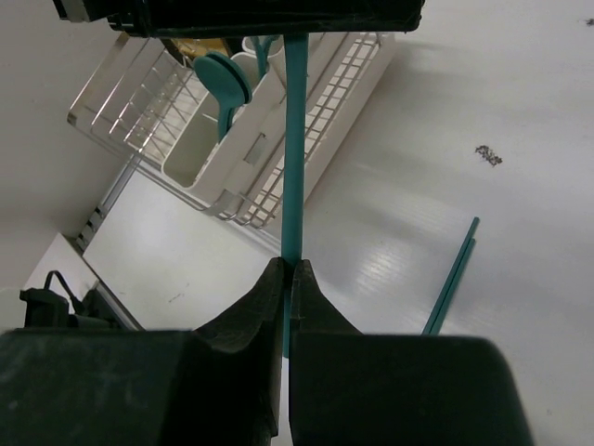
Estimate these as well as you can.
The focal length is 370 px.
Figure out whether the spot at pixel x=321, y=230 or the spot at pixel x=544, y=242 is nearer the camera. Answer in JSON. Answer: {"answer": "spot at pixel x=544, y=242"}
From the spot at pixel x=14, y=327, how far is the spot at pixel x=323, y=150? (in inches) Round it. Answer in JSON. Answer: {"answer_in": 15}
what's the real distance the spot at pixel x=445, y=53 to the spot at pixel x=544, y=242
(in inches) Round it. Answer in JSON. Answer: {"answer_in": 10}
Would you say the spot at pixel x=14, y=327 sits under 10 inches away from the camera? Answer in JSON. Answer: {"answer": false}
